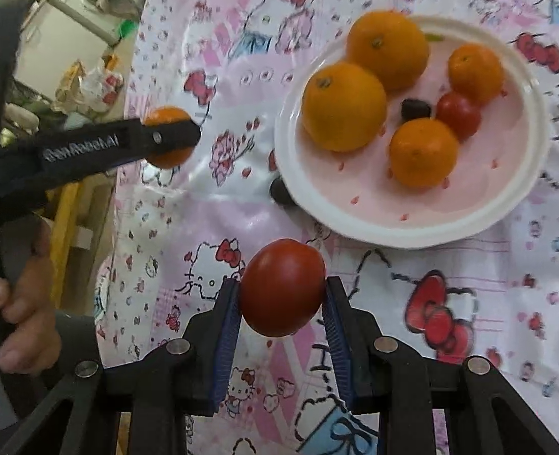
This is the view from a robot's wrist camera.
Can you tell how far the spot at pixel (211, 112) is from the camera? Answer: 29.6 centimetres.
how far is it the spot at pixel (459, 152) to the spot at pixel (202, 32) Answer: 32.8 centimetres.
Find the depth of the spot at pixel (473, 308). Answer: 14.8 centimetres.
